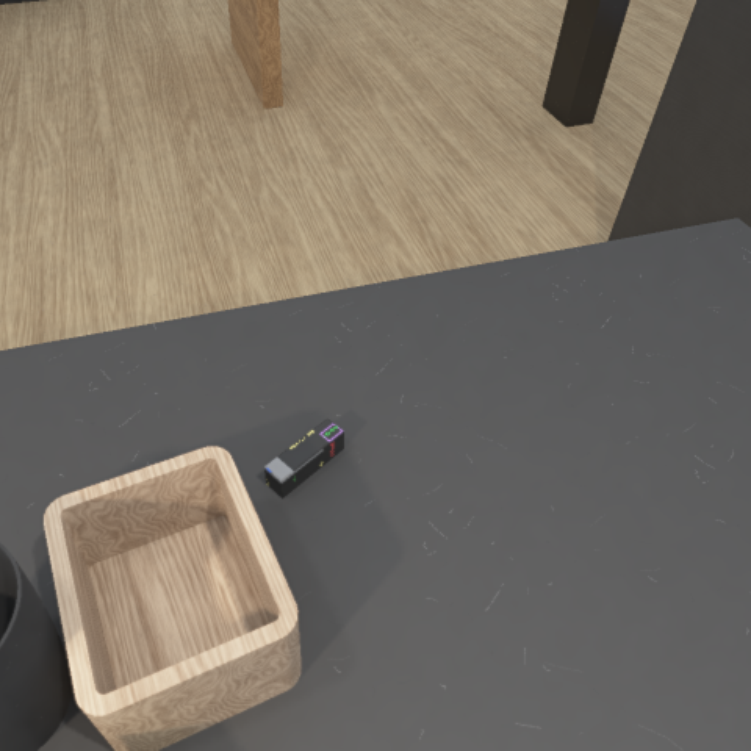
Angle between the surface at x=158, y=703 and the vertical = 0°
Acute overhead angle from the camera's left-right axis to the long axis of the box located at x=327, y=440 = 48°
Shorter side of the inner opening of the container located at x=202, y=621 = 8.0 cm
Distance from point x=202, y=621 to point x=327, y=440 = 12.8 cm
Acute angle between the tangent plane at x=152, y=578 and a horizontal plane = 0°
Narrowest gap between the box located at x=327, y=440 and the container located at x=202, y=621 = 2.7 cm
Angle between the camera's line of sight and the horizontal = 46°
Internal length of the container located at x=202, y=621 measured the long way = 9.5 cm
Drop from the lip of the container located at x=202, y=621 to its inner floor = 5.7 cm
